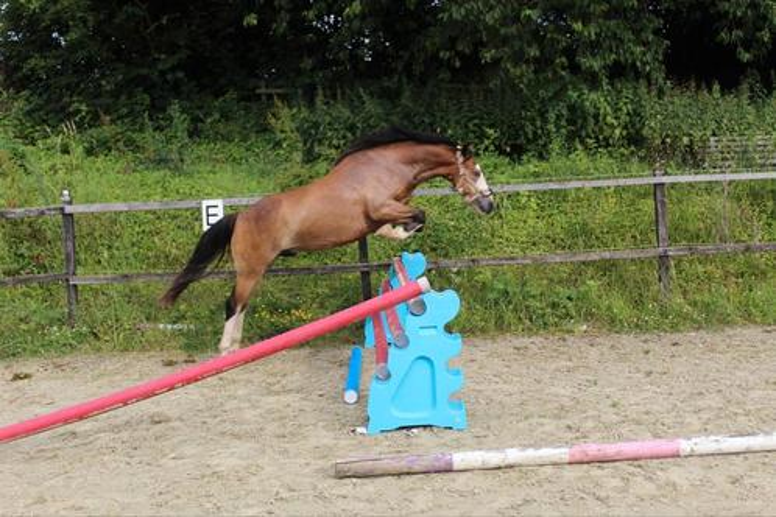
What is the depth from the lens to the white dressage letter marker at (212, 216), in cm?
688.5
